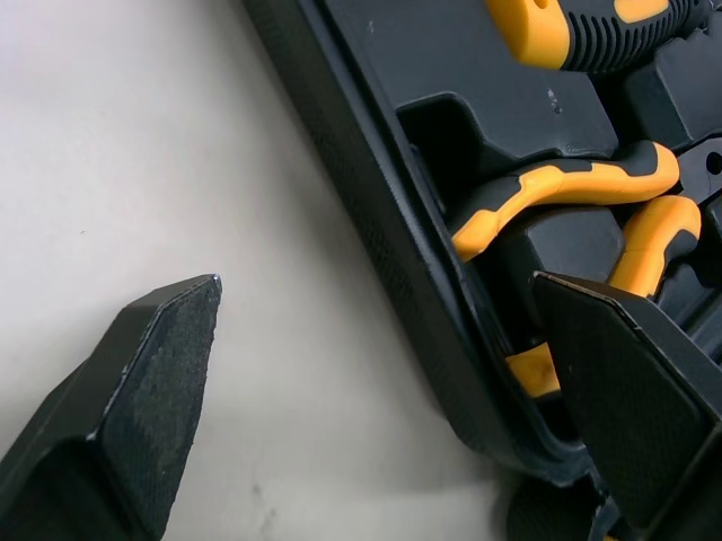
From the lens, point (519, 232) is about 10.5 cm away.
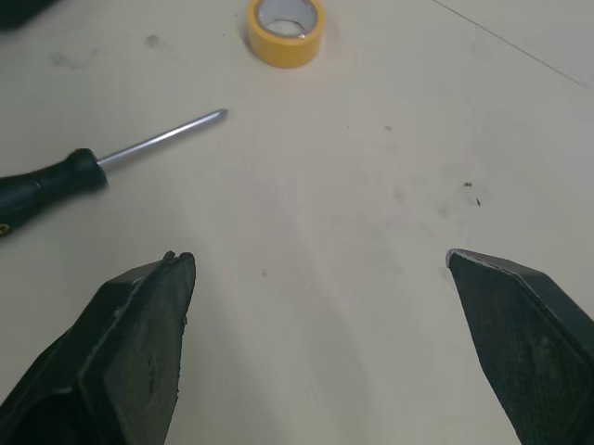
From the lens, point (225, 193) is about 18.8 cm away.
